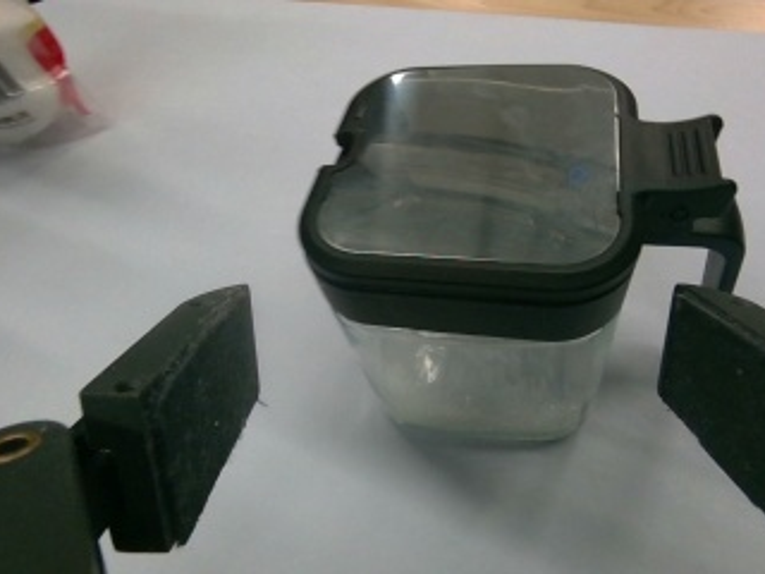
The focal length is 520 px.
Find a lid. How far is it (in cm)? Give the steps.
Pixel: (493, 197)
Opposite edges: (309, 202), (732, 202)
Size in pixels = 732 - 309 = 423 px
True size ≈ 9.2 cm
Distance from the camera = focal length × true size / size in pixels = 520 × 9.2 / 423 = 11.3 cm
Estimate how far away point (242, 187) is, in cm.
26.9
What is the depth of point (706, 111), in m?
0.24
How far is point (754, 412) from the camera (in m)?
0.07
